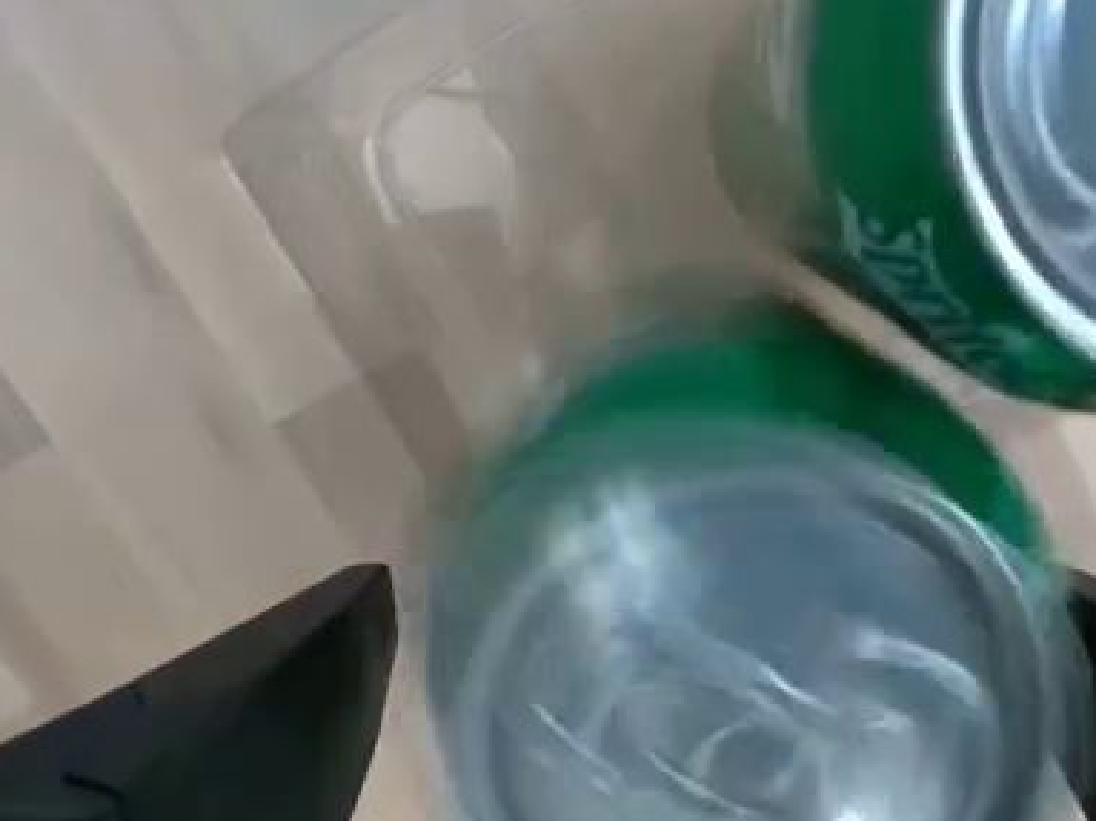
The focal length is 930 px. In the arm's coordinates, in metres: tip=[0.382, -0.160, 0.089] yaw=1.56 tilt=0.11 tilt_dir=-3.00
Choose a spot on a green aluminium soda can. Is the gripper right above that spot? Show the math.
Green aluminium soda can: pixel (759, 676)
Spot straight below the gripper: (718, 600)
Error right in the image ≈ 0.002 m
Error up in the image ≈ 0.004 m
Image right, in the arm's axes = (cos(yaw), sin(yaw)) = (cos(1.56), sin(1.56)) = (0.011, 1.000)
Image up, in the arm's axes = (-sin(yaw), cos(yaw)) = (-1.000, 0.011)
Move = error right × image right + error up × image up = 0.002 × (0.011, 1.000) + 0.004 × (-1.000, 0.011) = (-0.004, 0.002) m
Goal = tip + move = (0.382, -0.160) + (-0.004, 0.002) = (0.378, -0.158) m
Distance to move = √((-0.004)² + 0.002²) = 0.004 m
Lined up (within 0.02 m)? 0.004 < 0.02, so yes
